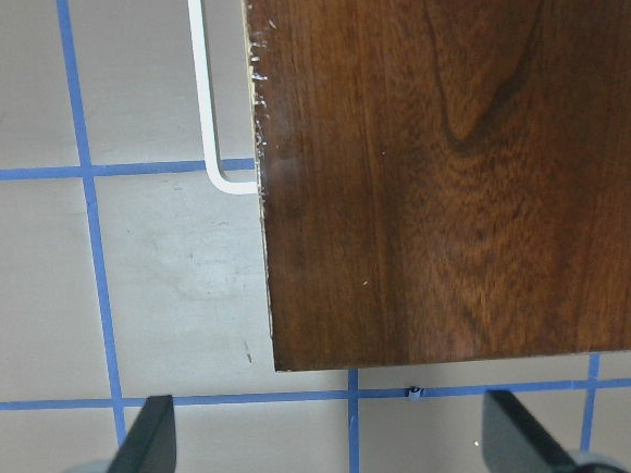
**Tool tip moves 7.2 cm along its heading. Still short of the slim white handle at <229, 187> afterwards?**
Yep.

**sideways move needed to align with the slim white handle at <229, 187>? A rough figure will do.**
About 2 in to the left, I think.

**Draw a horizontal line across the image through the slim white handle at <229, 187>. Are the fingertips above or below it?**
In the image, the fingertips are below the slim white handle at <229, 187>.

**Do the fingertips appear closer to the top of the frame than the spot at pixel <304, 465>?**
Yep.

